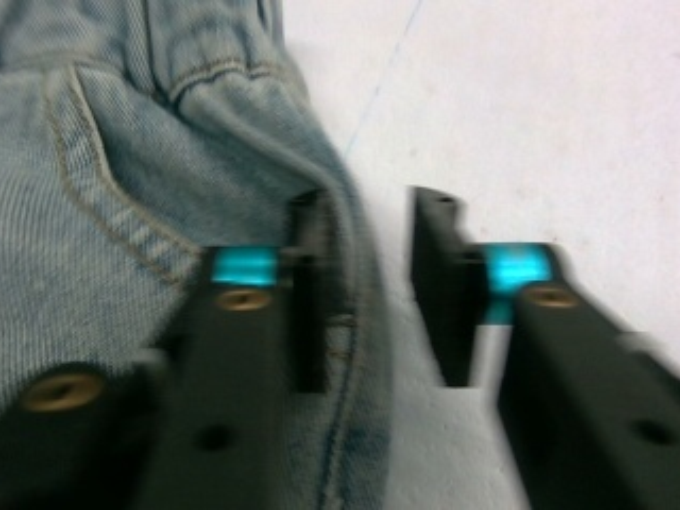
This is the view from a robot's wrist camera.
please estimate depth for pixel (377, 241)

11.7 centimeters.

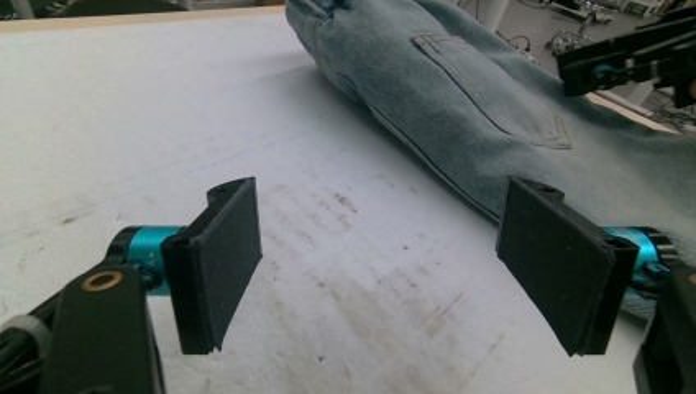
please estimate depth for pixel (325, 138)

23.4 centimeters.

